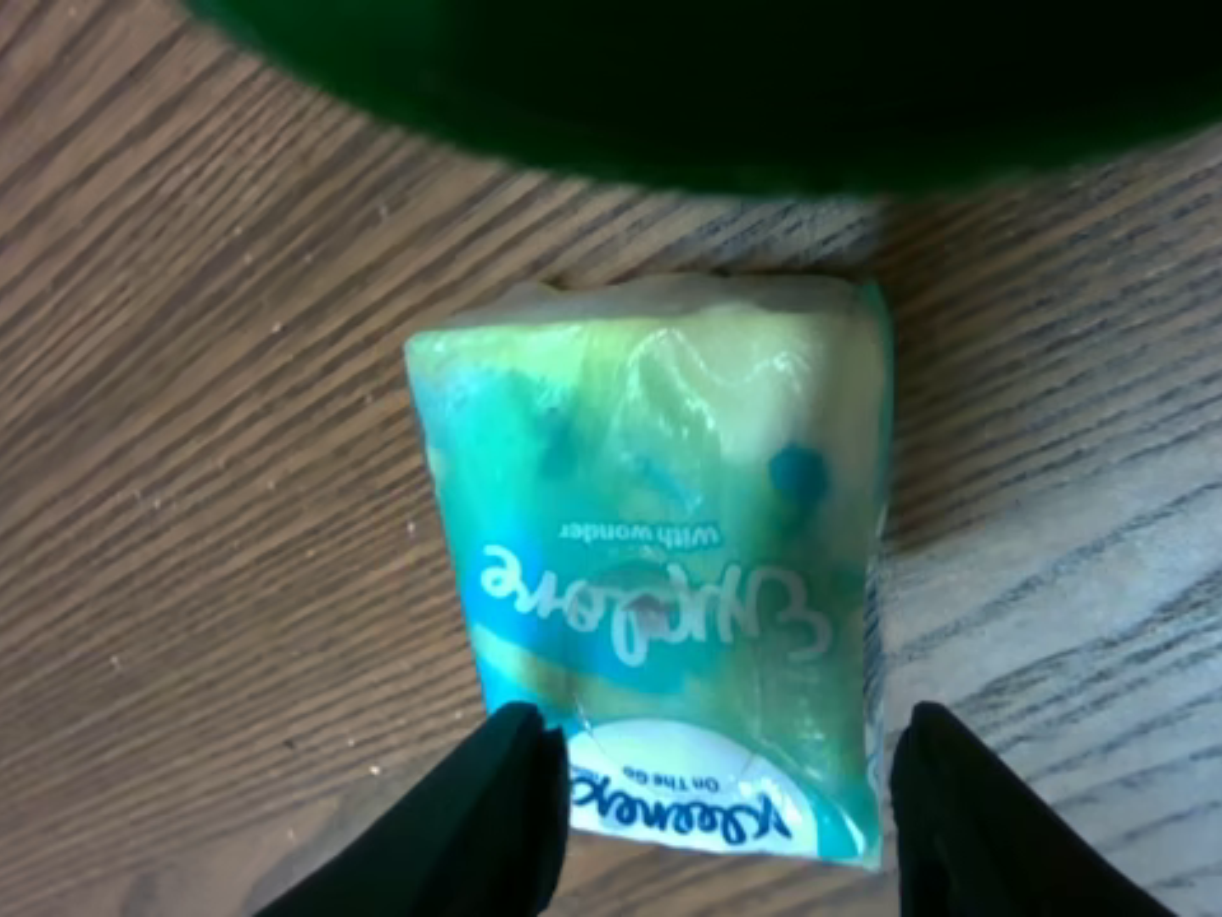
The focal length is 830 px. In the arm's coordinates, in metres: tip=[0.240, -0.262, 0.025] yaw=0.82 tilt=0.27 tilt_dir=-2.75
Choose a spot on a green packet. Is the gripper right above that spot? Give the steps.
Green packet: at (658, 411)
Going straight down, the gripper lands at: (703, 730)
Gap right in the image ~ -0.005 m
Gap up in the image ~ 0.039 m
Image right, in the arm's axes = (cos(yaw), sin(yaw)) = (cos(0.82), sin(0.82)) = (0.682, 0.731)
Image up, in the arm's axes = (-sin(yaw), cos(yaw)) = (-0.731, 0.682)
Move = gap right * image right + gap up * image up = -0.005 * (0.682, 0.731) + 0.039 * (-0.731, 0.682) = (-0.032, 0.023) m
Goal = tip + move = (0.240, -0.262) + (-0.032, 0.023) = (0.208, -0.239) m
Distance to move = sqrt((-0.032)**2 + 0.023**2) = 0.039 m
Lined up (within 0.02 m)? 0.039 >= 0.02, so no
